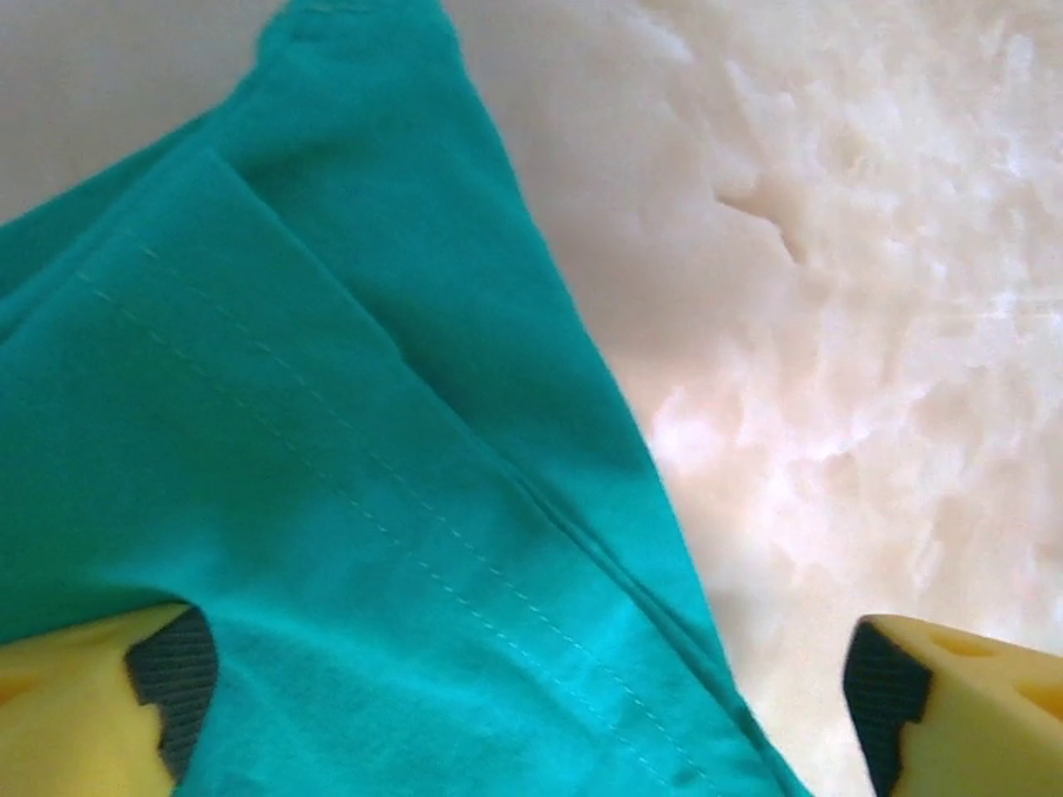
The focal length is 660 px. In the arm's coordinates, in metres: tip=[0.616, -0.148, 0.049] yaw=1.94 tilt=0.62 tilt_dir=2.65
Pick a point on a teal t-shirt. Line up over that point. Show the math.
Teal t-shirt: at (333, 498)
Where the gripper would land: (465, 595)
Offset right in the image: about -0.022 m
Offset up in the image: about 0.019 m
Image right, in the arm's axes = (cos(yaw), sin(yaw)) = (cos(1.94), sin(1.94)) = (-0.361, 0.933)
Image up, in the arm's axes = (-sin(yaw), cos(yaw)) = (-0.933, -0.361)
Move = offset right * image right + offset up * image up = -0.022 * (-0.361, 0.933) + 0.019 * (-0.933, -0.361) = (-0.010, -0.027) m
Target = tip + move = (0.616, -0.148) + (-0.010, -0.027) = (0.606, -0.175) m
Length of the move = sqrt((-0.010)^2 + (-0.027)^2) = 0.029 m
Already lined up (within 0.02 m)? 0.029 >= 0.02, so no
